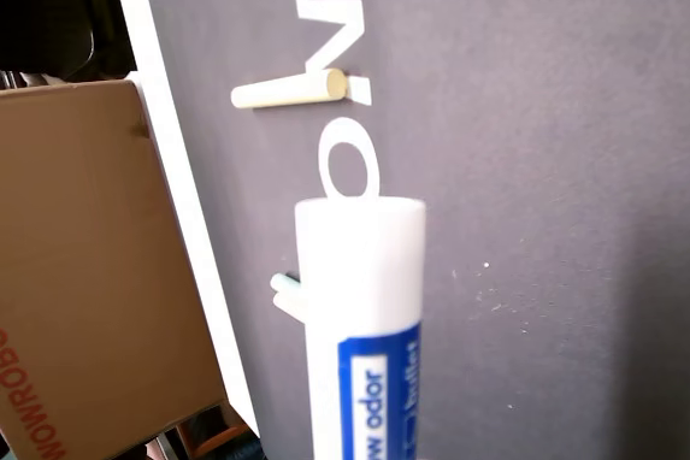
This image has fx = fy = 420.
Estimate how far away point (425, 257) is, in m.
0.143
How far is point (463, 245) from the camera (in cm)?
12.8
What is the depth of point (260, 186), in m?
0.226
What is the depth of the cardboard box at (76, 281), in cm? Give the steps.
Real span ≈ 40.1 cm
Opposite edges: (21, 89), (125, 451)
Span in the image = √((125 - 21)² + (451 - 89)²) = 377 px
Depth = focal length × real span / span in the image = 420 × 40.1 / 377 = 44.7 cm
